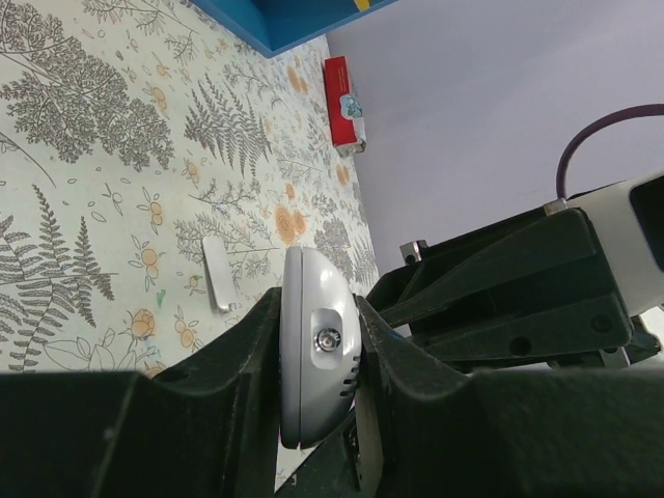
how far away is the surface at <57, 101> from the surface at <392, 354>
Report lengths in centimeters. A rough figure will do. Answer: 24 cm.
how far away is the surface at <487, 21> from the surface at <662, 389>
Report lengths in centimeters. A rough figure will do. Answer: 92 cm.
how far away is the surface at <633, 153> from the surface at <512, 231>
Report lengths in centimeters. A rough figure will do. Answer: 67 cm.
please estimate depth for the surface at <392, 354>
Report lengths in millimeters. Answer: 88 mm.
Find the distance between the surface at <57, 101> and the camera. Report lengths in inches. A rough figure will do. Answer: 9 in.
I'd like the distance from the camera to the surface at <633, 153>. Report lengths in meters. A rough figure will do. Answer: 0.68 m.
